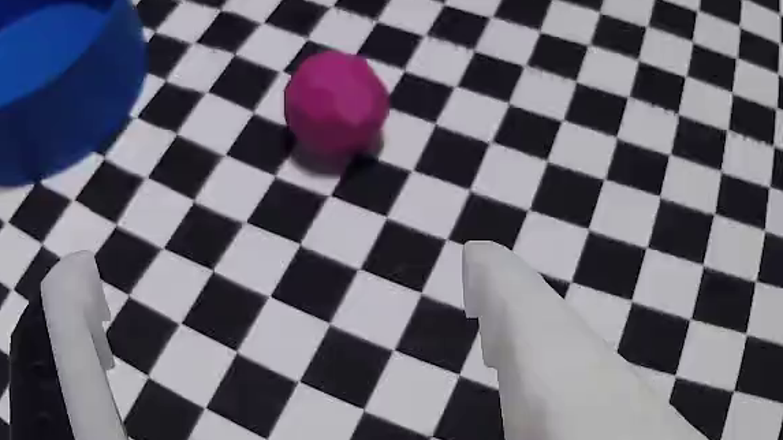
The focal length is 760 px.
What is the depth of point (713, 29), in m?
0.29
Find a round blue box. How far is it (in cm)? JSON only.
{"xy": [28, 48], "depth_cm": 28.5}
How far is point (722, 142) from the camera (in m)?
0.25
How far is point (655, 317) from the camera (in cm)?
20.9
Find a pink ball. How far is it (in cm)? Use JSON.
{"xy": [335, 93], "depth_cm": 22.7}
